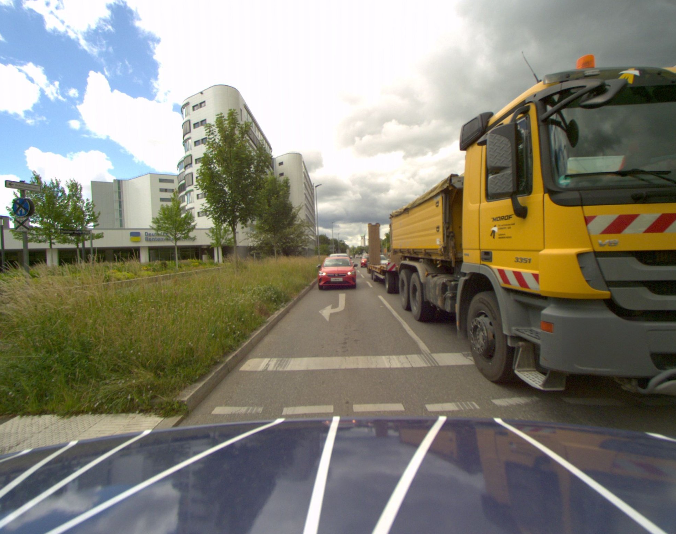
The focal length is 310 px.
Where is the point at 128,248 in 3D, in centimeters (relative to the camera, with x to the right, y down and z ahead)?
(-3298, -287, 4915)

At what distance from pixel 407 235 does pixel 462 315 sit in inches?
128

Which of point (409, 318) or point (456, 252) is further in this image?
point (409, 318)

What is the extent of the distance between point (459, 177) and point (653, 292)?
2353 millimetres

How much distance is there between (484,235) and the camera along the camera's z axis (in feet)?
11.1

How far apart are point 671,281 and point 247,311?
6180mm

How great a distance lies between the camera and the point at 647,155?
3926 mm

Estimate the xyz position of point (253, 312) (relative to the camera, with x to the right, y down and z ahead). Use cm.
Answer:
(-181, 95, 667)

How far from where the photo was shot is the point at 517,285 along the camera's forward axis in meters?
2.85

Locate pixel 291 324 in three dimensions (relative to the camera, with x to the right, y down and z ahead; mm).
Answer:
(-1124, 1389, 7593)

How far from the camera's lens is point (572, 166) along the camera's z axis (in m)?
4.15

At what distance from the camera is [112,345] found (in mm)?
3554

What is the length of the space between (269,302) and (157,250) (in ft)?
164

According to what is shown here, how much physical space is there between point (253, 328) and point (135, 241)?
147ft

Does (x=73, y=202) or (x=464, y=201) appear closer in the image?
(x=464, y=201)

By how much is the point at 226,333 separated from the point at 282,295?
456 cm

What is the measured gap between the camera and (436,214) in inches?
196

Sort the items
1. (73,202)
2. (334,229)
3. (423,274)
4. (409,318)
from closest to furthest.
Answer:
(423,274) → (409,318) → (73,202) → (334,229)

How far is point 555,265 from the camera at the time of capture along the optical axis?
2544mm

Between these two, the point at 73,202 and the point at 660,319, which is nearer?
the point at 660,319

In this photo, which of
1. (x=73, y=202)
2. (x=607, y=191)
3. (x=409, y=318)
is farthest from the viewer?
(x=73, y=202)

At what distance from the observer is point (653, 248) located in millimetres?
2429

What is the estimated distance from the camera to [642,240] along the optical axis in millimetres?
2507
